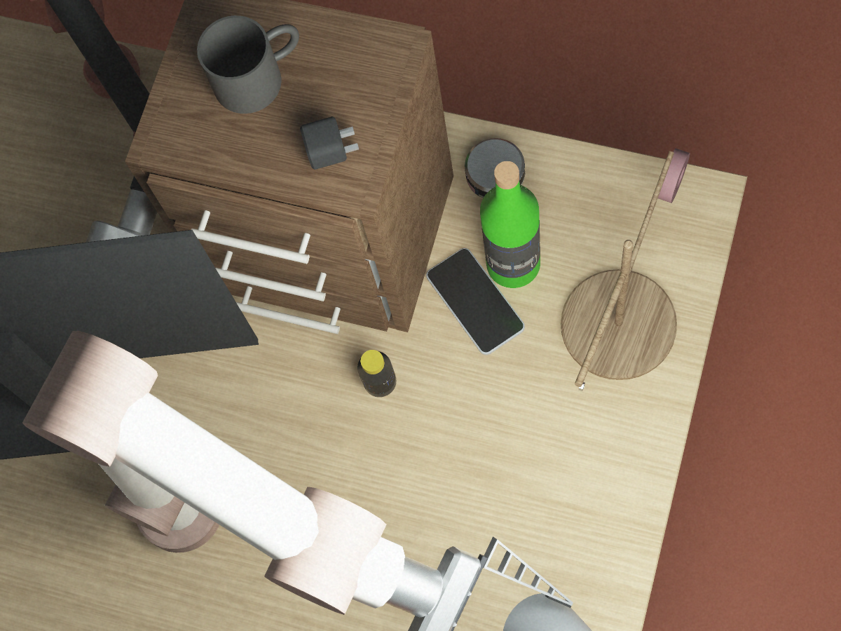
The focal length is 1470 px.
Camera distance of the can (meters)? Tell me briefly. About 2.08 m from the camera.
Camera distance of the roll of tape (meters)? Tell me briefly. About 1.89 m from the camera.
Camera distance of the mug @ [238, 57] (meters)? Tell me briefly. About 1.74 m from the camera.
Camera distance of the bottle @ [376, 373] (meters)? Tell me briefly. About 1.94 m from the camera.
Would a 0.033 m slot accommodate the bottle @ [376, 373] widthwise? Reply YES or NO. NO
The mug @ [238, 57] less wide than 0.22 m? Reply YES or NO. YES
